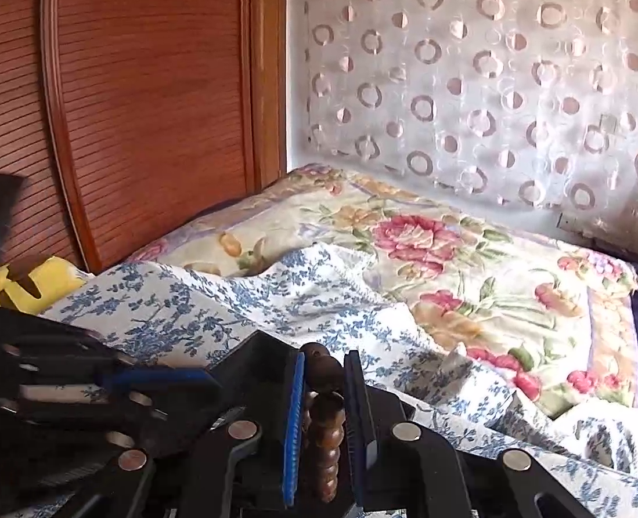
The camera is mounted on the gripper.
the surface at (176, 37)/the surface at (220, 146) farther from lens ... the surface at (220, 146)
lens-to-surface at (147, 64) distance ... 81.2 centimeters
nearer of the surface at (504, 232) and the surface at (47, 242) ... the surface at (47, 242)
